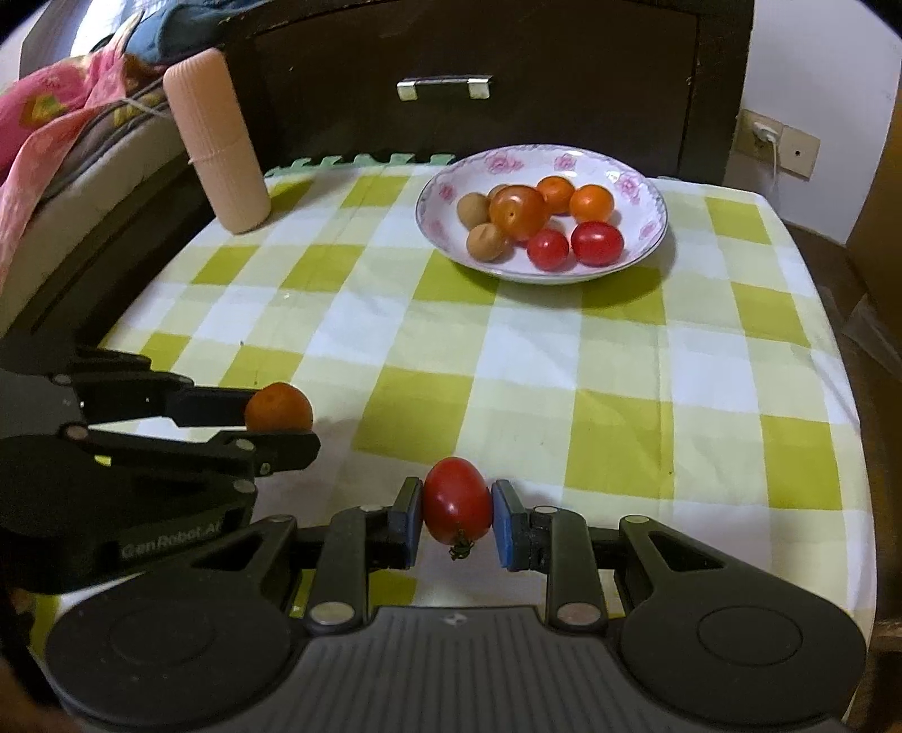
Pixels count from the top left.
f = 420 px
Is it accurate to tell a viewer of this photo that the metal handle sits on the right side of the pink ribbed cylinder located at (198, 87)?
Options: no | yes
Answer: yes
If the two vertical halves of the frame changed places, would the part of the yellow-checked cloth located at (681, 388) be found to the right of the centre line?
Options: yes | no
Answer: no
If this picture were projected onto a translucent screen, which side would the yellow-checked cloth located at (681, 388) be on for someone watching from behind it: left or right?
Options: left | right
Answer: left
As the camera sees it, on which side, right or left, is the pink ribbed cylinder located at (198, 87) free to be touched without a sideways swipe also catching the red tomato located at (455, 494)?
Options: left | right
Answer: left
